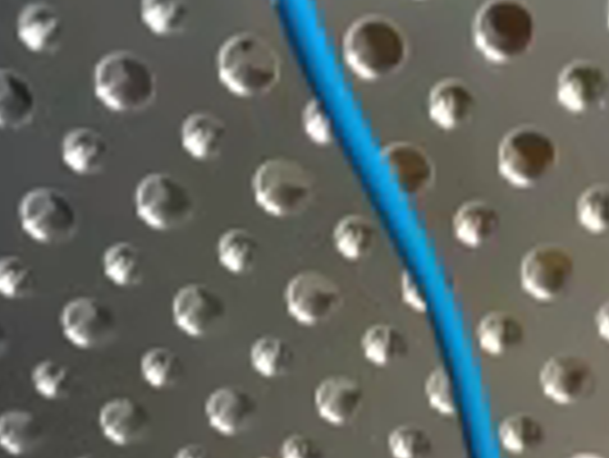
the surface at (29, 148) depth estimate: 23.3 centimeters
the surface at (185, 167) observed depth: 22.7 centimeters
the surface at (473, 38) to the surface at (277, 295) straight line: 5.6 centimeters
